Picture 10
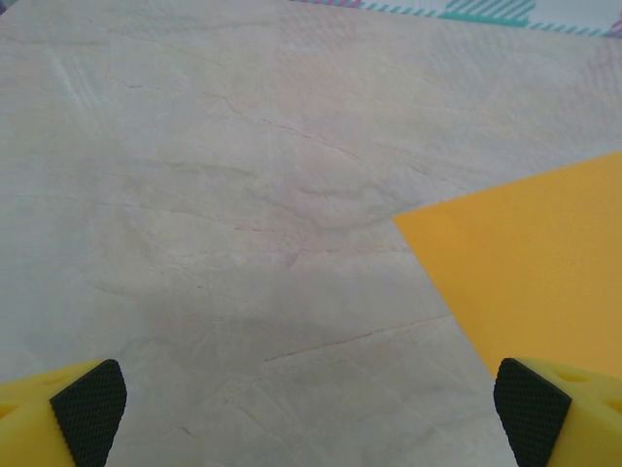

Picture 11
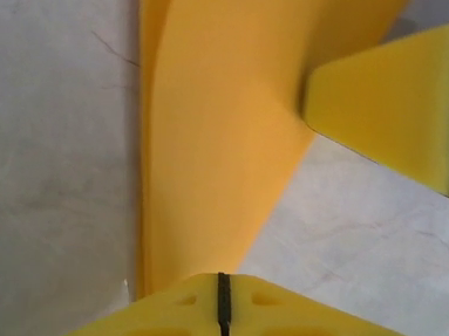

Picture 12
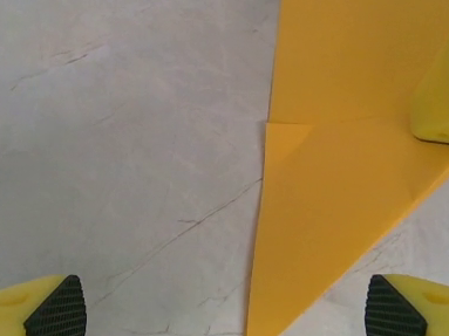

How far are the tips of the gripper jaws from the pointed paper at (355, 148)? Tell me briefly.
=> It measures 10.9 cm.
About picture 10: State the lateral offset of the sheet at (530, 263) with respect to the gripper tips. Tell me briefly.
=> Something like 12.1 cm right.
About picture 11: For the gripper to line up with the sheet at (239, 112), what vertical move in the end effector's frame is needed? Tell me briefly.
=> Shift 2.8 cm up to line up.
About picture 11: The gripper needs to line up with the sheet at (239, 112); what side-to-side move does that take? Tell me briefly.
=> Estimate: 0.4 cm right.
